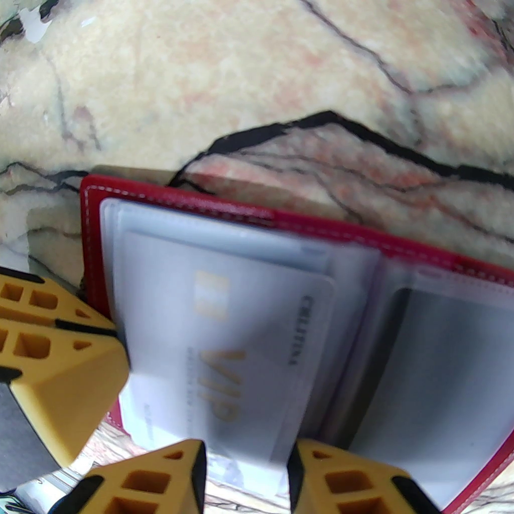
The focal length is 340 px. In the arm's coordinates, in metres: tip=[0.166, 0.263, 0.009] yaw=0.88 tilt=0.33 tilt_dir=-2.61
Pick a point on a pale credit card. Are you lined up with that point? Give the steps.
Pale credit card: at (226, 334)
Spot straight below the gripper: (257, 426)
Gap right in the image ≈ -0.008 m
Gap up in the image ≈ 0.033 m
Image right, in the arm's axes = (cos(yaw), sin(yaw)) = (cos(0.88), sin(0.88)) = (0.637, 0.771)
Image up, in the arm's axes = (-sin(yaw), cos(yaw)) = (-0.771, 0.637)
Move = gap right × image right + gap up × image up = -0.008 × (0.637, 0.771) + 0.033 × (-0.771, 0.637) = (-0.031, 0.015) m
New position = tip + move = (0.166, 0.263) + (-0.031, 0.015) = (0.135, 0.278) m
Distance to move = √((-0.031)² + 0.015²) = 0.034 m
Lined up (within 0.02 m)? 0.034 ≥ 0.02, so no
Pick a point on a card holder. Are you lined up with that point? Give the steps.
Card holder: at (465, 334)
Spot straight below the gripper: (257, 426)
Gap right in the image ≈ 0.050 m
Gap up in the image ≈ 0.037 m
Image right, in the arm's axes = (cos(yaw), sin(yaw)) = (cos(0.88), sin(0.88)) = (0.637, 0.771)
Image up, in the arm's axes = (-sin(yaw), cos(yaw)) = (-0.771, 0.637)
Move = gap right × image right + gap up × image up = 0.050 × (0.637, 0.771) + 0.037 × (-0.771, 0.637) = (0.003, 0.062) m
New position = tip + move = (0.166, 0.263) + (0.003, 0.062) = (0.169, 0.325) m
Distance to move = √(0.003² + 0.062²) = 0.062 m
Lined up (within 0.02 m)? 0.062 ≥ 0.02, so no
